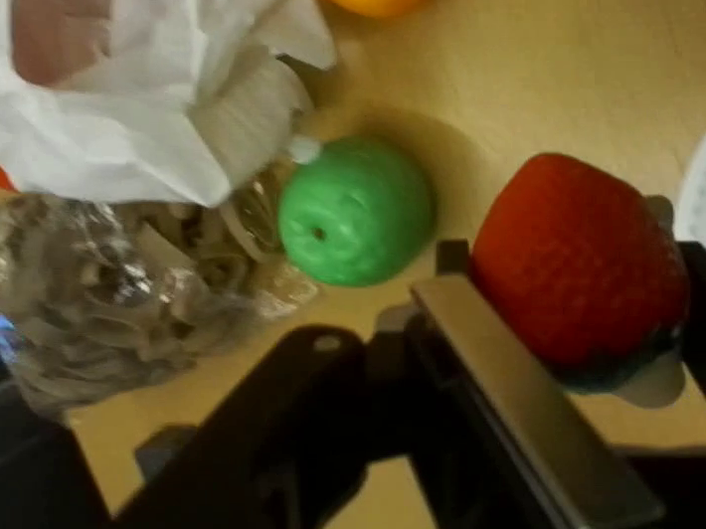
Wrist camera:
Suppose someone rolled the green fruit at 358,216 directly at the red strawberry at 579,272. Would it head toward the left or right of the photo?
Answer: right
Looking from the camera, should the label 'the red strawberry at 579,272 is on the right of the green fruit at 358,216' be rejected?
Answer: no
